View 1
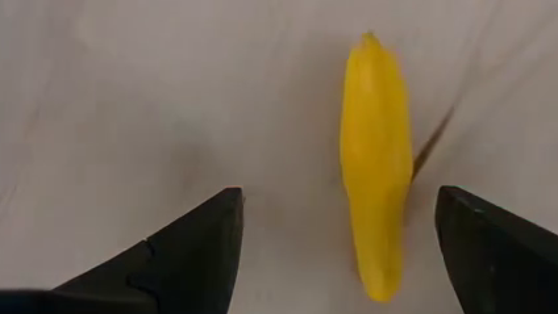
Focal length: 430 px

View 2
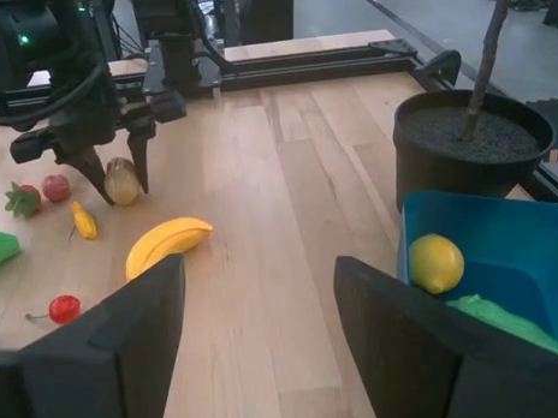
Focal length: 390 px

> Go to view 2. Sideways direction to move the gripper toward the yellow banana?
left
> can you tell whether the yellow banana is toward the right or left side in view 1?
right
